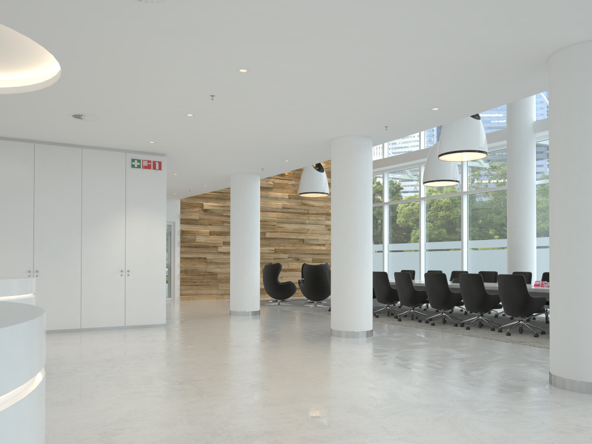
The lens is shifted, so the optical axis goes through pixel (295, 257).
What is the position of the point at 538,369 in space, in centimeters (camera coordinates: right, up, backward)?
(260, -120, -550)

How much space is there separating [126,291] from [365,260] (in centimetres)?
414

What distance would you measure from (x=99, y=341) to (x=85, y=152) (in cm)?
325

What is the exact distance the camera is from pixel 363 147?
25.9ft

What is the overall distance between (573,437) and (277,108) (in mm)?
4850

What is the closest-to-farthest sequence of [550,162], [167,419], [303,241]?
[167,419] < [550,162] < [303,241]

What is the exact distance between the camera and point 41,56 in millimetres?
5413

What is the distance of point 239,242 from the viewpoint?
36.4 feet

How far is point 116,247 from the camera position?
8.78m

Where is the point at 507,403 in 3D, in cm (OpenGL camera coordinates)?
(171, -119, -416)

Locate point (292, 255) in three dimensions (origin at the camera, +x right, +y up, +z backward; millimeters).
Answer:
(-109, 58, -17609)

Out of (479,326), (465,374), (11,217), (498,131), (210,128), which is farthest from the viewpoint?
(498,131)

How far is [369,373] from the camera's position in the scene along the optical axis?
5282mm

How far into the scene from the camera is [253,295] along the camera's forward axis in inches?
438

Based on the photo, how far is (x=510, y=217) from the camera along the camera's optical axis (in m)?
12.5

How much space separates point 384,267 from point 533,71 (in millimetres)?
12210

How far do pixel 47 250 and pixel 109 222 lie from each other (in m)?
1.08

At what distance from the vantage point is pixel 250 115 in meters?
6.83

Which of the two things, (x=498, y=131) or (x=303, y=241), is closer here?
(x=498, y=131)

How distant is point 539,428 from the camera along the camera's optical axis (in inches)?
139

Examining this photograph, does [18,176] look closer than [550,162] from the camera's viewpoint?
No

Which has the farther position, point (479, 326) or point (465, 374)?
point (479, 326)

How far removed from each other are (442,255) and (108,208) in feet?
33.4
